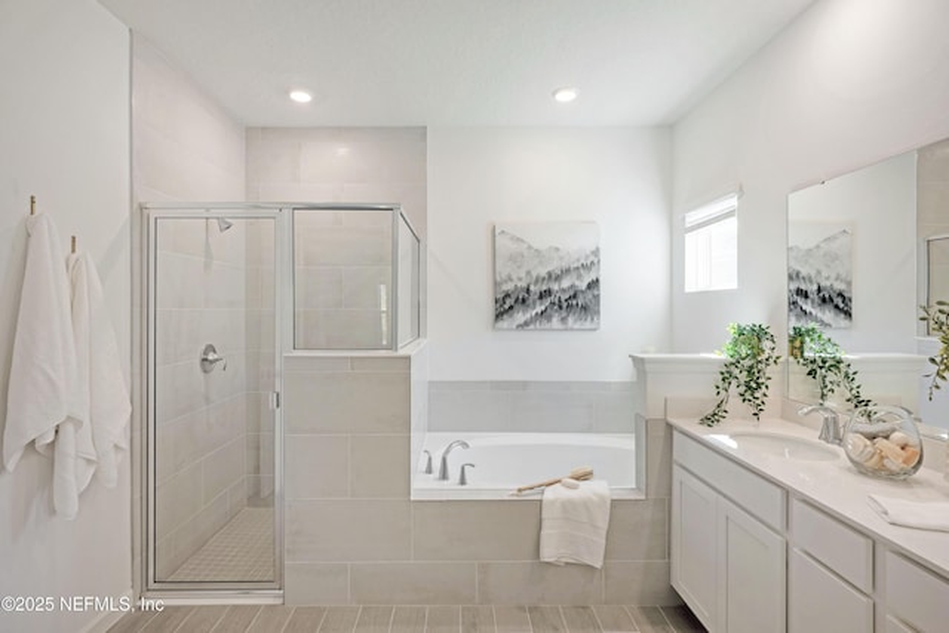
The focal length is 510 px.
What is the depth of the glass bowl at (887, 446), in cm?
152.9
